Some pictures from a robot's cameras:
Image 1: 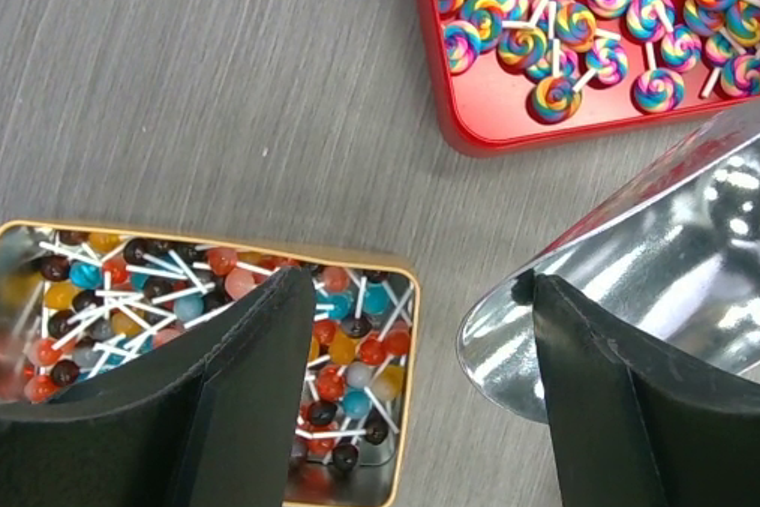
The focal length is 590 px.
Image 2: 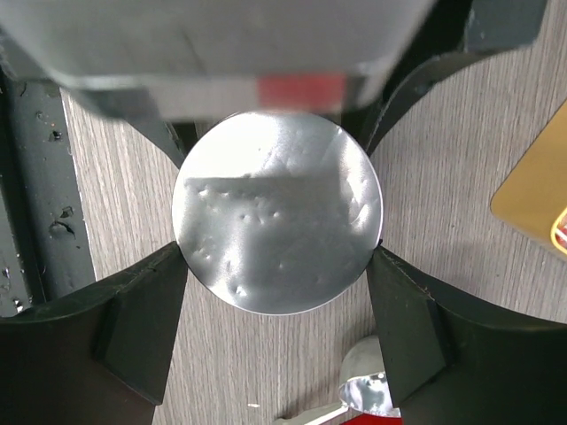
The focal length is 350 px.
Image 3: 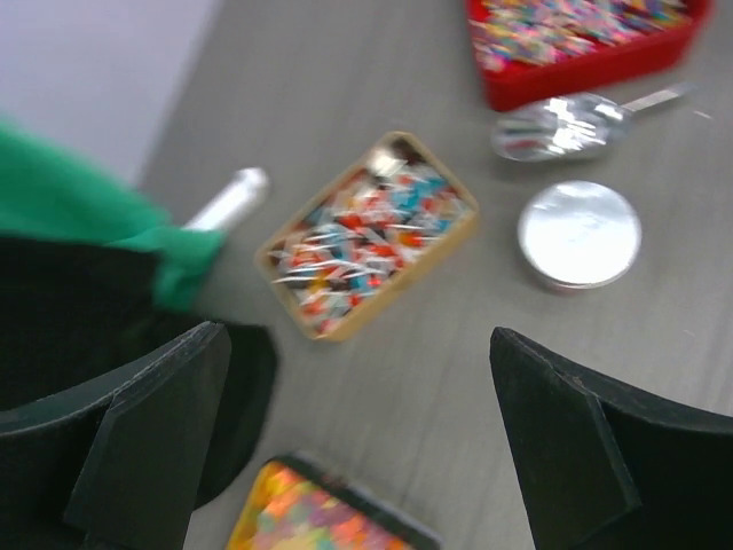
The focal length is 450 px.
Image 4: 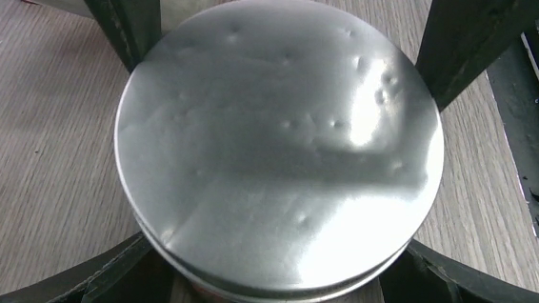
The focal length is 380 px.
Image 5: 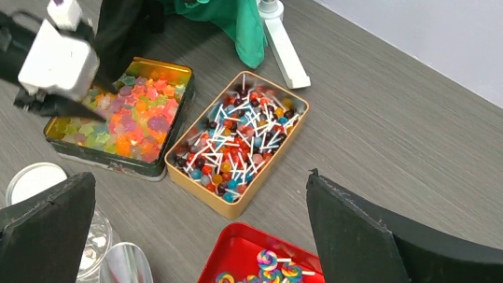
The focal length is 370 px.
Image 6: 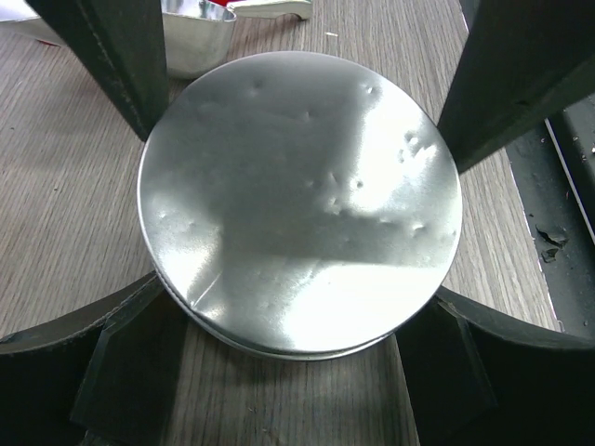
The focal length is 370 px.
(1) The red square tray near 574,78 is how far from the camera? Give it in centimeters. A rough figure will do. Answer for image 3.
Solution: 41 cm
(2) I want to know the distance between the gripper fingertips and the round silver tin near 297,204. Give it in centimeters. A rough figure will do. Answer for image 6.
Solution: 6 cm
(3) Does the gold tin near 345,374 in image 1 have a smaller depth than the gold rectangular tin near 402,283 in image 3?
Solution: yes
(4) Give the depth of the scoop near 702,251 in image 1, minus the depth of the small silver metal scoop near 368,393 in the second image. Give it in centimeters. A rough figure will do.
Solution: -6 cm
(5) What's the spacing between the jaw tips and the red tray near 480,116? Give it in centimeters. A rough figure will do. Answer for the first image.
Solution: 18 cm
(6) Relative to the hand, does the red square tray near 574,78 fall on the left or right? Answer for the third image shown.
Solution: right
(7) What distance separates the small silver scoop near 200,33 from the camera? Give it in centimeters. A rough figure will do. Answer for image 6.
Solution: 18 cm
